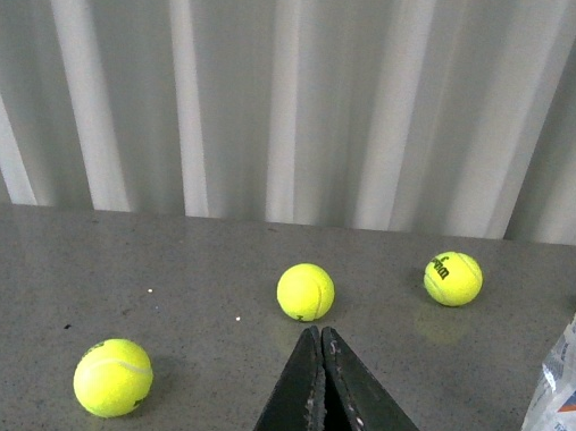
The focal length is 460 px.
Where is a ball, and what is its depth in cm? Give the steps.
Position in the image: (114, 373)
Endpoints: (74, 378), (152, 378)
Apparent size = 152 - 74 = 78 px
Physical size ≈ 6.7 cm
Depth = focal length × physical size / apparent size = 460 × 6.7 / 78 = 39.5 cm
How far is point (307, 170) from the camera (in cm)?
70.4
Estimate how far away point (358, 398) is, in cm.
7.5
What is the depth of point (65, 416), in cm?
41.3
